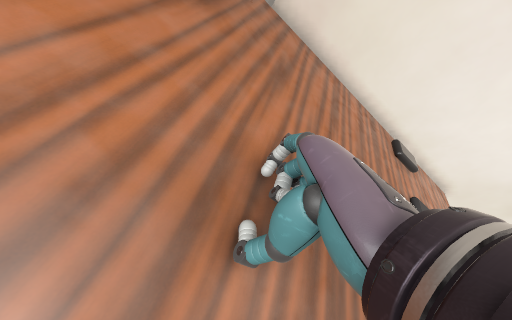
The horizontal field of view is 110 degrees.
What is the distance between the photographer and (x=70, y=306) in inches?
3.78

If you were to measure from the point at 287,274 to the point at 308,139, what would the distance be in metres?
0.137

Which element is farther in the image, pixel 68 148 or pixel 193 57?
pixel 193 57

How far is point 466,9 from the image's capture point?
36.5 centimetres

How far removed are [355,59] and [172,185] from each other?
21.76 inches

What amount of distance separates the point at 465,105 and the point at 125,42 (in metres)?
0.763

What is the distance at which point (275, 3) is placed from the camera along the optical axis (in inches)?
17.40

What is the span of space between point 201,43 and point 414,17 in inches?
18.55

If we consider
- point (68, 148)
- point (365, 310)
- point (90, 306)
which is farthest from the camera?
point (68, 148)

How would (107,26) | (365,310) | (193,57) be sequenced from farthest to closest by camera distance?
(193,57) > (107,26) > (365,310)

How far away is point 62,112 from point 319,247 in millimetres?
269

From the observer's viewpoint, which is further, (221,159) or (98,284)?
(221,159)

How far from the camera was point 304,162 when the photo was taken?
11.5 cm

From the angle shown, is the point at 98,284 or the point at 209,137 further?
the point at 209,137

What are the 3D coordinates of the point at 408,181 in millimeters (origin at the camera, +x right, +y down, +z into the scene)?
(440, 62, 522)

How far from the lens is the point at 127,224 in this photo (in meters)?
0.123

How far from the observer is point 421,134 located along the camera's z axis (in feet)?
1.916

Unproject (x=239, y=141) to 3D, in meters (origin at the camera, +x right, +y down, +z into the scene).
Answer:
(-0.019, -0.022, 0.211)

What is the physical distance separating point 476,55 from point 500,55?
0.138 ft

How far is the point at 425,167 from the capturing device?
67.3 centimetres

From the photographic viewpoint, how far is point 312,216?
0.305 feet

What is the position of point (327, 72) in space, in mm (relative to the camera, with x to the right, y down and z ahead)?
(195, -239, 494)

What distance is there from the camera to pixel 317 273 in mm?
200
